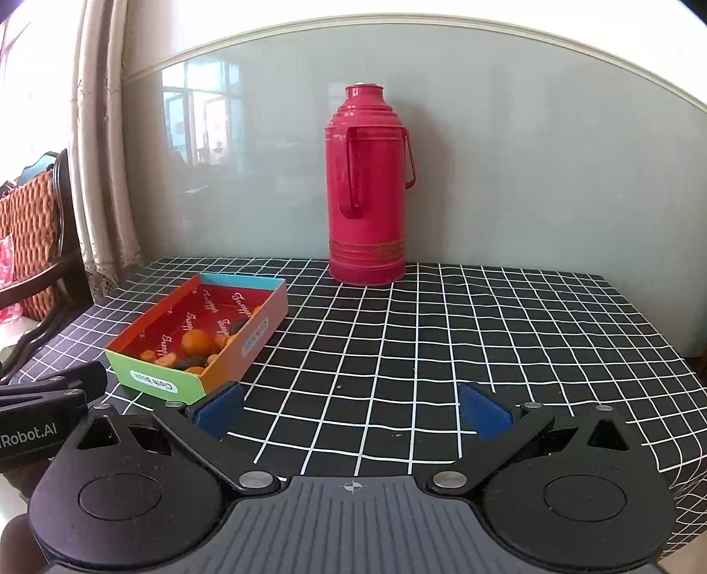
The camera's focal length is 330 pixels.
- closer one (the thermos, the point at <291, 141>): The thermos
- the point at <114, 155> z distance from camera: 62.2 cm
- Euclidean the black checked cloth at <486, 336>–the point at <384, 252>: 23.2 cm
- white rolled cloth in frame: Nope
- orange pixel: <197, 342>
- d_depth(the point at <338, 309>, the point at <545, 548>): 48.6 cm
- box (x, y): <153, 380>
